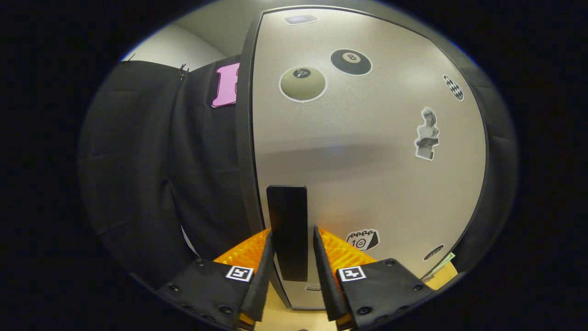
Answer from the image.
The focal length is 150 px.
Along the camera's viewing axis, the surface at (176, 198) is 62.9 cm out.
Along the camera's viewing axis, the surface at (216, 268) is 5.4 cm out.
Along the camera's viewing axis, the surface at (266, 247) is 9.8 cm out.
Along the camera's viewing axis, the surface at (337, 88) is 11.8 cm out.
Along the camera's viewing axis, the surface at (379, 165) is 12.5 cm out.
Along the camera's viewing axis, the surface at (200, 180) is 66.3 cm out.
